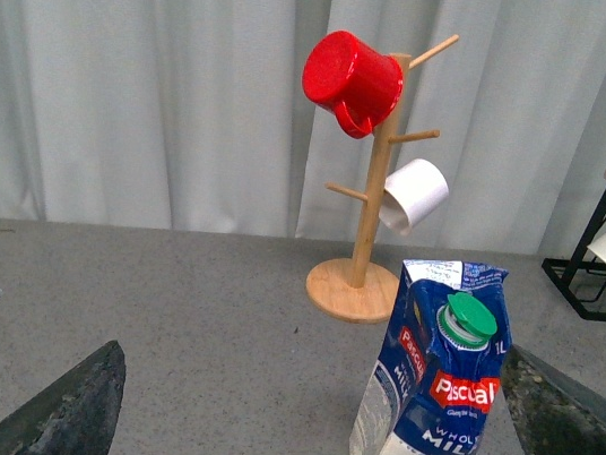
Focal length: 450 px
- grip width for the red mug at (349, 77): 9 cm
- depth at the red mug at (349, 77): 39 cm
